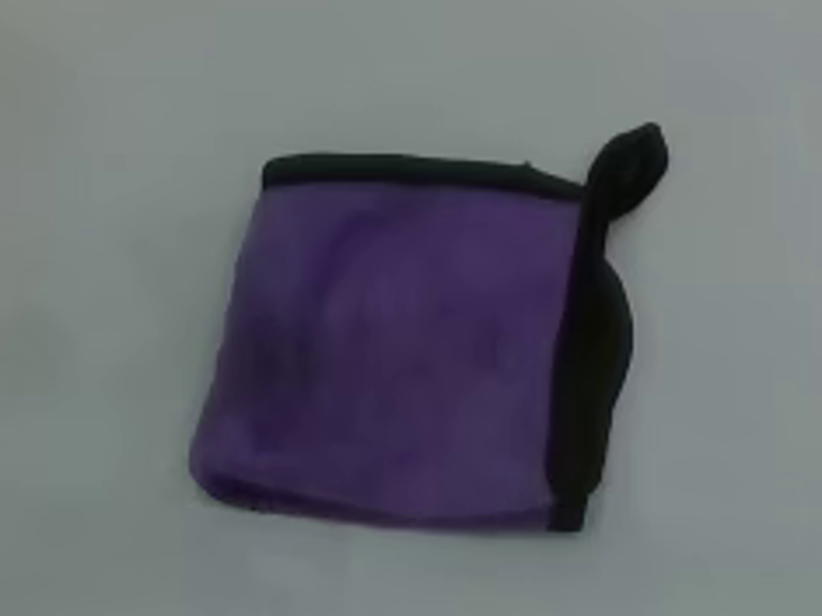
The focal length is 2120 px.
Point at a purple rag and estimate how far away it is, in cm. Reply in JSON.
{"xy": [424, 344], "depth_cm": 59.4}
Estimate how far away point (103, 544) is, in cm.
57.6
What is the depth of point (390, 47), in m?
0.667
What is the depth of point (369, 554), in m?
0.567
